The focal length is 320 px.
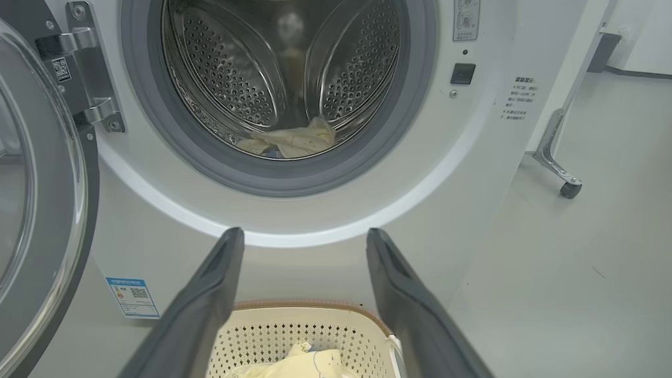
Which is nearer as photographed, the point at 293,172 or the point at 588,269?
the point at 293,172

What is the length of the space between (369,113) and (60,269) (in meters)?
0.349

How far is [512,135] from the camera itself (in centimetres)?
38.5

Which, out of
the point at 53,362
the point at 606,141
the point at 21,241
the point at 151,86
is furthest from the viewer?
the point at 606,141

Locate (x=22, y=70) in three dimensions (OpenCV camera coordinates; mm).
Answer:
(-206, -79, 184)

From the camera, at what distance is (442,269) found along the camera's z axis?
1.671 feet

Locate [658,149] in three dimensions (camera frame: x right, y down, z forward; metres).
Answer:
(1.440, -0.176, 1.502)

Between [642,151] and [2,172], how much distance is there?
205.5 cm

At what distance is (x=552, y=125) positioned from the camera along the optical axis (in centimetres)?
116.1

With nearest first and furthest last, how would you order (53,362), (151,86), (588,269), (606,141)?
(151,86) → (53,362) → (588,269) → (606,141)

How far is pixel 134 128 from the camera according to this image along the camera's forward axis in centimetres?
36.4

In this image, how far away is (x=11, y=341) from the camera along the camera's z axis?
0.188 m

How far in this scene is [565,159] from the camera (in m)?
1.356

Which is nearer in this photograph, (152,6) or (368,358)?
(152,6)

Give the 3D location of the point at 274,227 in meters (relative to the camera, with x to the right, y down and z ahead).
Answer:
(-0.091, 0.058, 0.467)

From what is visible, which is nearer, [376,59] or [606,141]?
[376,59]

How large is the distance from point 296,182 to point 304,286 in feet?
0.625

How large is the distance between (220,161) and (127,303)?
0.351 meters

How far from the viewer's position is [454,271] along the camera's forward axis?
0.514 metres

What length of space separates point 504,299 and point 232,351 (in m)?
0.568

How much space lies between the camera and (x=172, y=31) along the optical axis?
13.41 inches

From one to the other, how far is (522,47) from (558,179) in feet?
3.484

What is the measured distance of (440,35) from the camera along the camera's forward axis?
0.335 metres
